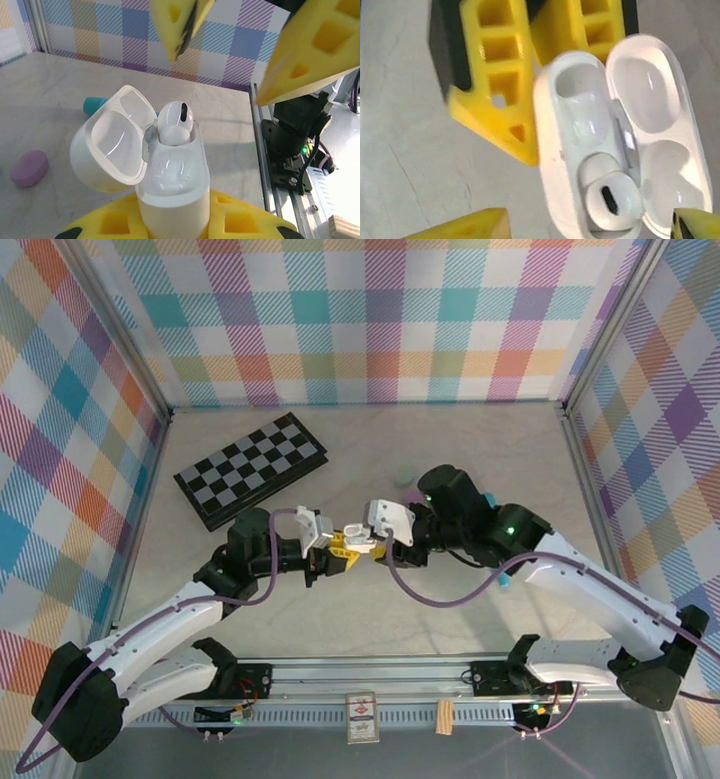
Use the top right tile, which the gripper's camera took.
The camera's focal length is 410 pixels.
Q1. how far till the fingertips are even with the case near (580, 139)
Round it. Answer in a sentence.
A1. The forward offset of the case near (580, 139) from the gripper's fingertips along the gripper's pointing direction is 3 cm.

